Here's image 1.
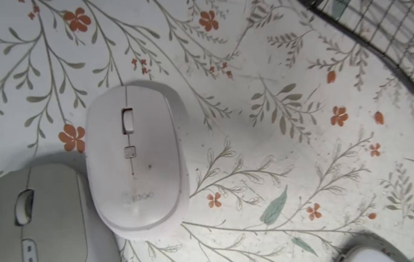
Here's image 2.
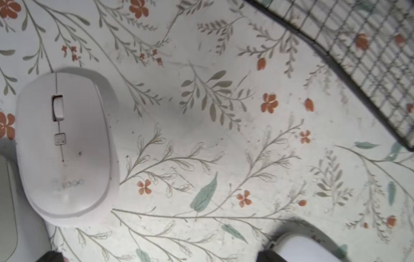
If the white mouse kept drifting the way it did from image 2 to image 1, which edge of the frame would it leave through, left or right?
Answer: right
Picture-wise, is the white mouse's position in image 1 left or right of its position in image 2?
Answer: right
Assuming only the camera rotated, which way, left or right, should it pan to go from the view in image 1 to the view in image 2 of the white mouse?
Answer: right
